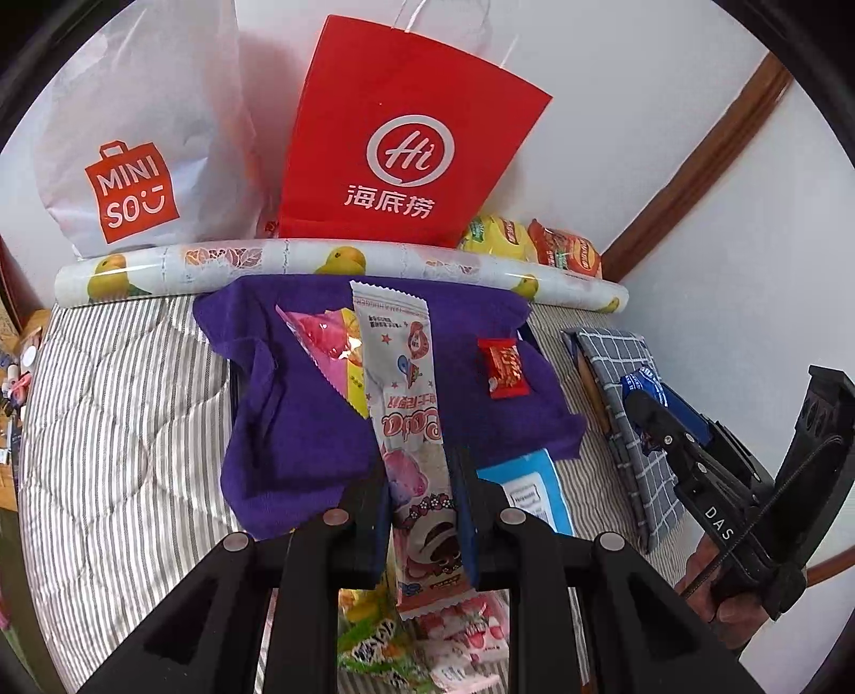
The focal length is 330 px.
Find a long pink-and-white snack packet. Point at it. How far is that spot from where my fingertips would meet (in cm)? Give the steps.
Where the fingertips would meet: pixel (420, 456), depth ≈ 13.1 cm
Long pink-and-white snack packet: pixel (432, 582), depth ≈ 9.5 cm
Forward = object depth − fingertip depth = 9.5 − 13.1 = -3.6 cm
Right of the fingertips ≈ 0.4 cm
Down from the fingertips ≈ 3.7 cm
Distance = √(forward² + right² + down²) = √((-3.6)² + 0.4² + 3.7²) = 5.2 cm
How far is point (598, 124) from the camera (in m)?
0.352
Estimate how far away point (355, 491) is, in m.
0.087
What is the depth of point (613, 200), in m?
0.514
